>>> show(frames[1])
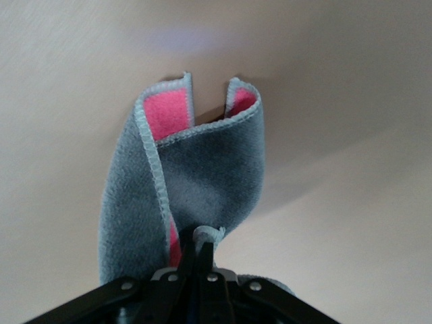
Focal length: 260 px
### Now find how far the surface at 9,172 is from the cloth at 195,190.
13.3 cm

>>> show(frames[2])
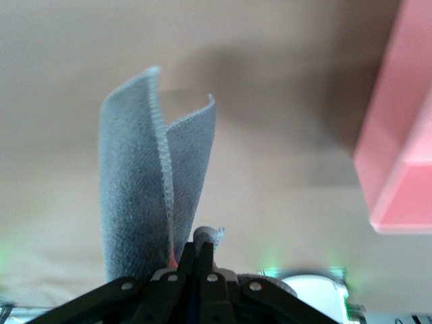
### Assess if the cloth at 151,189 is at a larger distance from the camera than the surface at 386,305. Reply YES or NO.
NO

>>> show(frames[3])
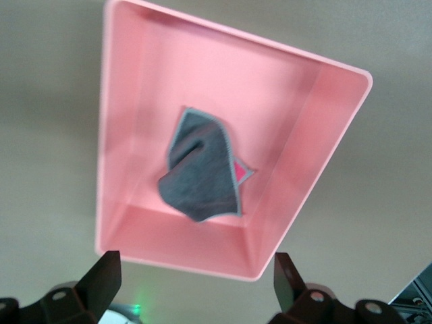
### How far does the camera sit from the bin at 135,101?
34.5 cm

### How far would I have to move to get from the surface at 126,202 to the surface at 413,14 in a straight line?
46.4 cm

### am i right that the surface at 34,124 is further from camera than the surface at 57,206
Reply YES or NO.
NO

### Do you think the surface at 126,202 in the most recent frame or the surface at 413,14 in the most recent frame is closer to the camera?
the surface at 413,14 in the most recent frame

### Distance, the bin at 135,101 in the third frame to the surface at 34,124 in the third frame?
15.5 cm

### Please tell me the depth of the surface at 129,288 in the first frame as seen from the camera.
10.8 cm

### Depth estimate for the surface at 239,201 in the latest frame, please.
43.2 cm

